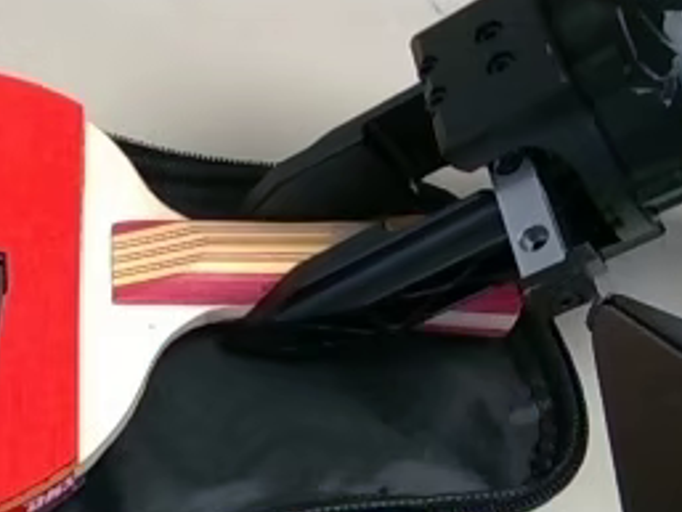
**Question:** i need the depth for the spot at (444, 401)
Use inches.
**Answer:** 10.0

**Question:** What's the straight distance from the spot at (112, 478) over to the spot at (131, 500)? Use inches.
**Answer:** 0.3

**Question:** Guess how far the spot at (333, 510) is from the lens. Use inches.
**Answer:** 8.8

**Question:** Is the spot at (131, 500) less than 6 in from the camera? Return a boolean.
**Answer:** False

